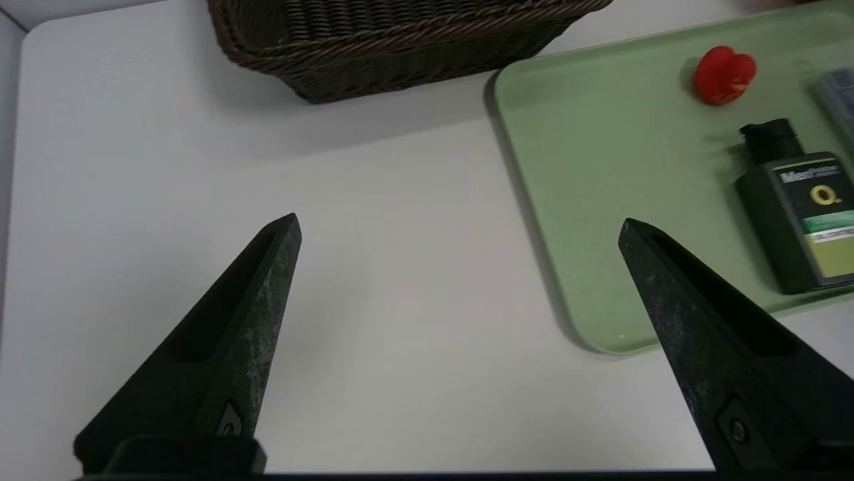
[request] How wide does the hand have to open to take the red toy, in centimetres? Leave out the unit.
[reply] 4.3
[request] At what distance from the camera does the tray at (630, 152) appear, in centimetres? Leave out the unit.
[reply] 37.4
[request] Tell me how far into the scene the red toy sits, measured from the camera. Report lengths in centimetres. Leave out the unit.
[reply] 36.2
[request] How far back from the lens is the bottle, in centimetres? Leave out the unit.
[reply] 32.2
